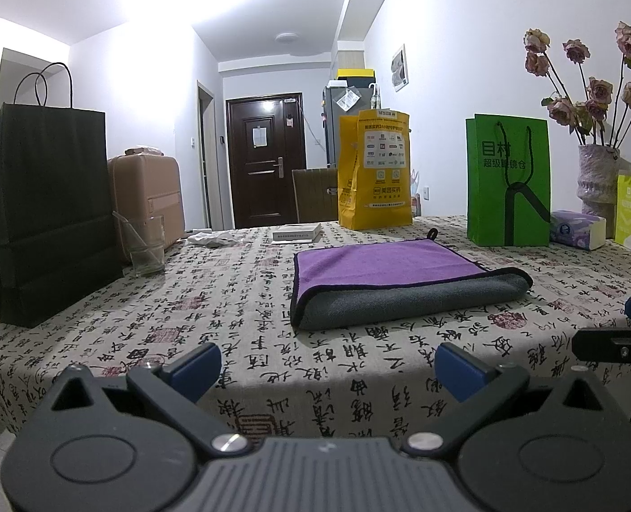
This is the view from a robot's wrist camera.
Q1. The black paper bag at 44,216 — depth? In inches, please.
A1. ~14.9in

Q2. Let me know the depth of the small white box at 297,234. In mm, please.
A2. ~760mm

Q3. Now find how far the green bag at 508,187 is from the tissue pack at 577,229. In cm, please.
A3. ~18.6cm

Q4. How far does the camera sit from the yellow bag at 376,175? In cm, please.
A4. ~80.6cm

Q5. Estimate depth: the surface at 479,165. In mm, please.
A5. ~589mm

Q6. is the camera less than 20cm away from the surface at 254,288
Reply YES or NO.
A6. NO

